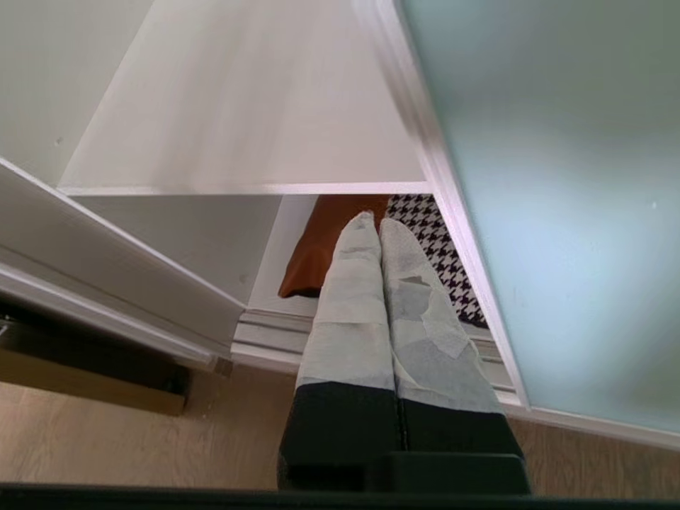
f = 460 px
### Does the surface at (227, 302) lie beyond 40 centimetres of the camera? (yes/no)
yes

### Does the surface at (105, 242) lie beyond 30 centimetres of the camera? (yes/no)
yes

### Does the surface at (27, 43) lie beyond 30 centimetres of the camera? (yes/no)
yes

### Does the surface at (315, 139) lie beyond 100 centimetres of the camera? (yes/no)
no

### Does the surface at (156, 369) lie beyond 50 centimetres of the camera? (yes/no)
yes

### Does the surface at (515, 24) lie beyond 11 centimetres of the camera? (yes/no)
yes

